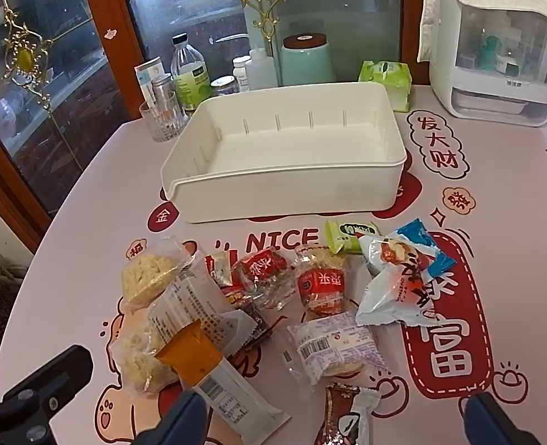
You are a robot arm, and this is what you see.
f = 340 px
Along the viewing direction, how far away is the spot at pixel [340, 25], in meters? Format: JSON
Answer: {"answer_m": 0.669}
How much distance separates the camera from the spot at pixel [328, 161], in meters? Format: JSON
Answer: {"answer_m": 0.525}
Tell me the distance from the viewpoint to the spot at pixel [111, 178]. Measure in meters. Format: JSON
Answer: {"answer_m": 0.648}
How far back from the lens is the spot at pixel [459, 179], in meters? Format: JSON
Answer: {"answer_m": 0.455}
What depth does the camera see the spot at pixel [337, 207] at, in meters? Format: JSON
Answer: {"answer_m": 0.432}
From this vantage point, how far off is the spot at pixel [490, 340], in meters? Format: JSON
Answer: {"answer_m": 0.282}
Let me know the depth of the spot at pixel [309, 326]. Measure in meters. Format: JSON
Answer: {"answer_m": 0.296}
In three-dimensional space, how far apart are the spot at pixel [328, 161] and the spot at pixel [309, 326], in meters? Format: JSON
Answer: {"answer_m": 0.302}
